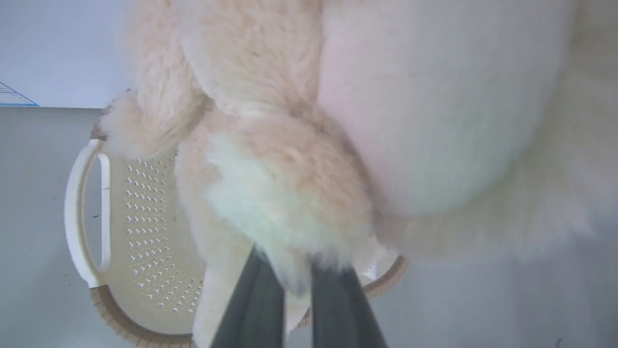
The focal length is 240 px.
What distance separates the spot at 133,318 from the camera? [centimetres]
17.8 cm.
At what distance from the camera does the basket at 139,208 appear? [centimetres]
24.8 cm.
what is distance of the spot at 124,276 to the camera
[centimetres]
19.9 cm.
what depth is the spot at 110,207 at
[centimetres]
20.2 cm.
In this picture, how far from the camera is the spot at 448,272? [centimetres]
44.3 cm.
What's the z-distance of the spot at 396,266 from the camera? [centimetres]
24.8 cm.
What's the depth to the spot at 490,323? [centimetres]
43.8 cm.
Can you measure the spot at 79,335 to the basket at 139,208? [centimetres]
20.4 cm.
